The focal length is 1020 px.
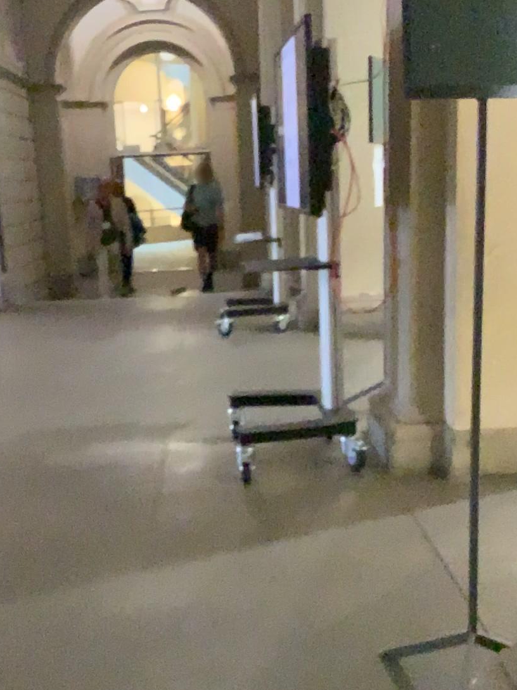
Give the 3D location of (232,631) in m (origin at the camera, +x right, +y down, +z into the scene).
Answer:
(-0.07, 0.83, 2.89)

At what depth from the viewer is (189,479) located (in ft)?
14.2

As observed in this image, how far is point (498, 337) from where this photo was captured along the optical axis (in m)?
3.93

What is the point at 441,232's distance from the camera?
13.9ft

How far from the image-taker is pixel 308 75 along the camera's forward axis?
4035 millimetres

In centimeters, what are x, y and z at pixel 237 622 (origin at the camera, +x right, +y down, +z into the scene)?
(-6, 82, 296)

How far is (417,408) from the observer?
15.0ft

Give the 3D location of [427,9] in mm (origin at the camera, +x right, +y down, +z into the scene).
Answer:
(342, -678, 2151)

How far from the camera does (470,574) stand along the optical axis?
8.27 feet

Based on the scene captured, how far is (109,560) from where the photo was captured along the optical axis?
3.49 metres

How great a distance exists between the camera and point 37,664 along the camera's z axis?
2.72 meters

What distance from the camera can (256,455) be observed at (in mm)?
4616
